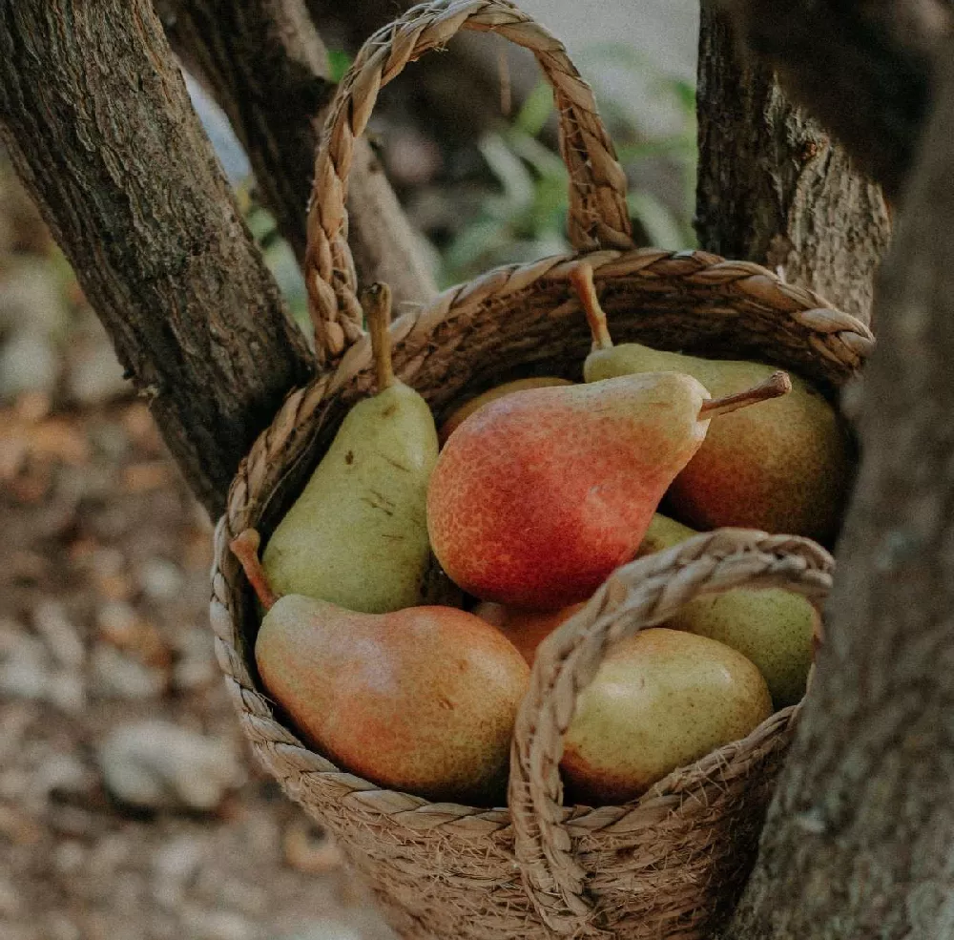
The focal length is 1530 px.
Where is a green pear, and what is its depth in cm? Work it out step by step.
Position in the image: (365, 500)
Opposite edges: (340, 603), (385, 285)
Apparent size = sqrt((385 - 340)**2 + (603 - 285)**2) = 321 px
Actual size ~ 11.1 cm
Depth = focal length * actual size / apparent size = 1530 * 11.1 / 321 = 52.9 cm
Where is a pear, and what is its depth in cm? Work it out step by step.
Position in the image: (565, 481)
Opposite edges: (439, 558), (782, 372)
Apparent size = sqrt((782 - 439)**2 + (558 - 372)**2) = 390 px
Actual size ~ 12.3 cm
Depth = focal length * actual size / apparent size = 1530 * 12.3 / 390 = 48.3 cm
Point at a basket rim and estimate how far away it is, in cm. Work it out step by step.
Position in the image: (503, 291)
Opposite edges: (240, 706), (751, 262)
Apparent size = sqrt((751 - 240)**2 + (706 - 262)**2) = 677 px
Actual size ~ 23.7 cm
Depth = focal length * actual size / apparent size = 1530 * 23.7 / 677 = 53.6 cm
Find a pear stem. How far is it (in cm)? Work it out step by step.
Position in the image: (380, 331)
Opposite edges: (375, 283), (384, 388)
Apparent size = sqrt((384 - 375)**2 + (388 - 283)**2) = 105 px
Actual size ~ 3.7 cm
Depth = focal length * actual size / apparent size = 1530 * 3.7 / 105 = 53.9 cm
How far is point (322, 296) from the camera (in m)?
0.525
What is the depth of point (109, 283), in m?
0.513
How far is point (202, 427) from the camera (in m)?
0.545
